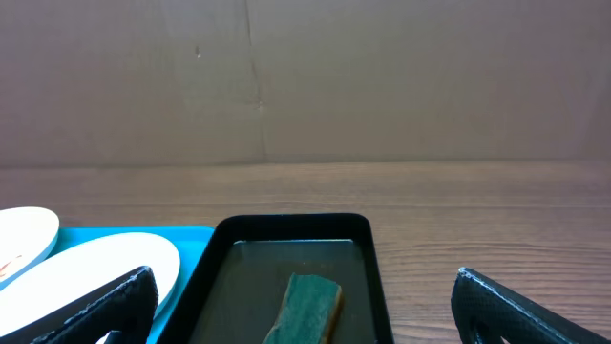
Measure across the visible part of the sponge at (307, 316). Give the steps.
True span ≈ 4.8 cm
Endpoints: (282, 305), (332, 327)
Apparent span = sqrt((332 - 282)^2 + (327 - 305)^2) = 55 px
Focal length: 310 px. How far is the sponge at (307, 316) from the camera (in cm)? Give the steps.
Distance from the camera = focal length * true span / apparent span = 310 * 4.8 / 55 = 27.1 cm
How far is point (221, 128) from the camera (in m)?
0.634
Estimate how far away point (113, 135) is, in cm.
67.0
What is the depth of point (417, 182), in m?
0.535
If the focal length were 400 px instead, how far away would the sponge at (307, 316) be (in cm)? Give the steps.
Distance from the camera = focal length * true span / apparent span = 400 * 4.8 / 55 = 34.9 cm
